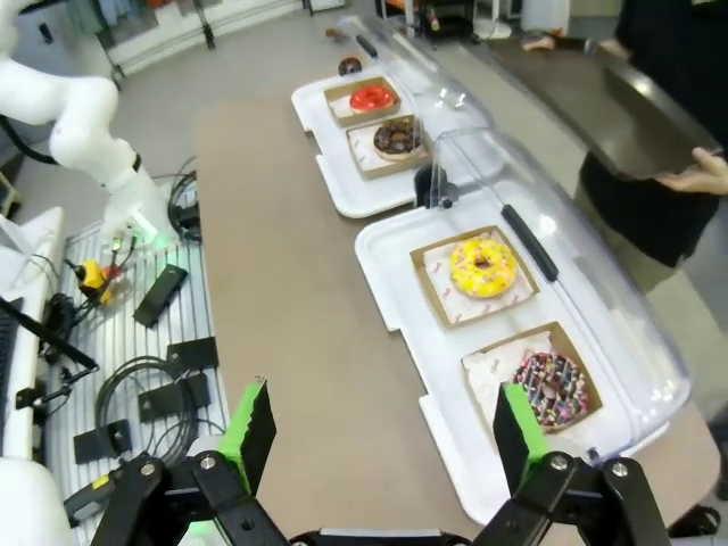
If someone named the wrong side of the yellow sprinkled donut at (x=484, y=266) for the red glazed donut at (x=372, y=97) from the camera's view, which side would a correction say: left or right?
Left.
Which has less clearance from the photo's bottom edge, the chocolate donut at (x=398, y=139) or the yellow sprinkled donut at (x=484, y=266)?
The yellow sprinkled donut.
Discarding the one that sits higher in the picture, which of the yellow sprinkled donut at (x=484, y=266) or the chocolate donut at (x=398, y=139) is kept?
The yellow sprinkled donut.
If the image were rotated 90 degrees counterclockwise, would the red glazed donut at (x=372, y=97) be above or below the yellow sprinkled donut at (x=484, y=266)?
Below.
